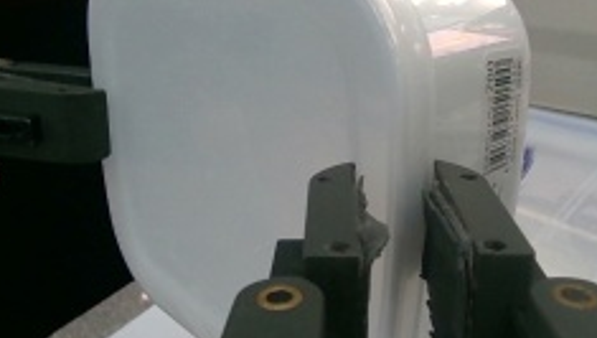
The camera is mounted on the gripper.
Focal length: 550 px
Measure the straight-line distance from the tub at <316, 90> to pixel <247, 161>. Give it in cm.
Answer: From the tub at <316, 90> to pixel <247, 161> it is 4.3 cm.
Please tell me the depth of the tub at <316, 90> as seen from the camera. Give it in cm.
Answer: Looking through the camera, the tub at <316, 90> is about 12.1 cm away.
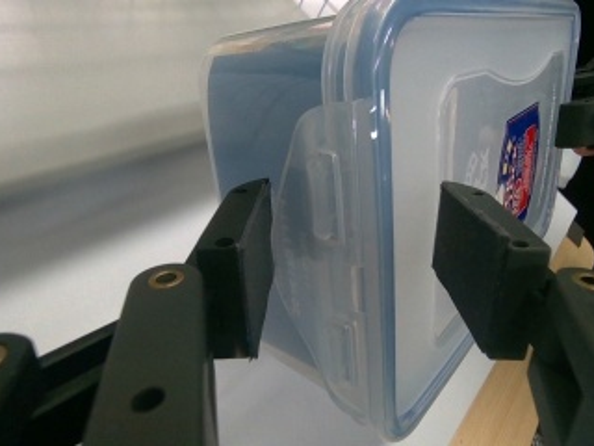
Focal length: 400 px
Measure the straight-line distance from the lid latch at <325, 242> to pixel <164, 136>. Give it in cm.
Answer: From the lid latch at <325, 242> to pixel <164, 136> it is 16.4 cm.
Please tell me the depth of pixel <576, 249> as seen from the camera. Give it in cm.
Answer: Looking through the camera, pixel <576, 249> is about 44.5 cm away.
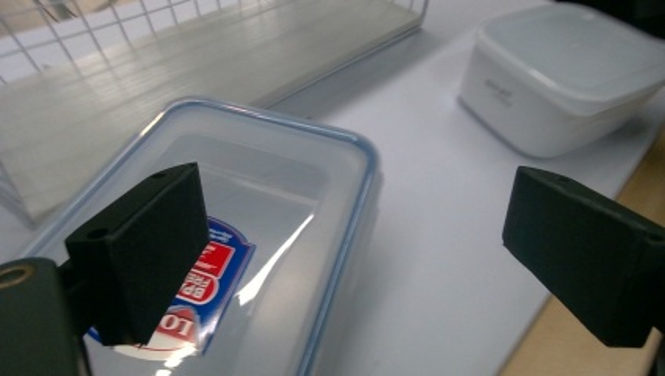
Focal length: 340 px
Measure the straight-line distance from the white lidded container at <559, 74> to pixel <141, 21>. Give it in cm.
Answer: From the white lidded container at <559, 74> to pixel <141, 21> it is 39.2 cm.
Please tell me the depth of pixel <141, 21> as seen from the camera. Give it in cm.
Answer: Looking through the camera, pixel <141, 21> is about 35.8 cm away.
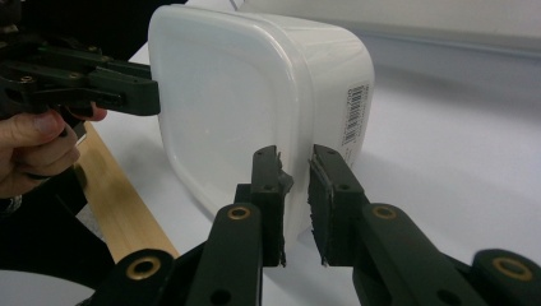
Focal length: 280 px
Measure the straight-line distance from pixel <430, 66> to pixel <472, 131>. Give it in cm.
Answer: From pixel <430, 66> to pixel <472, 131> it is 6.1 cm.
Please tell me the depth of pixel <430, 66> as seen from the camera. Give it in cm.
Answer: Looking through the camera, pixel <430, 66> is about 19.8 cm away.
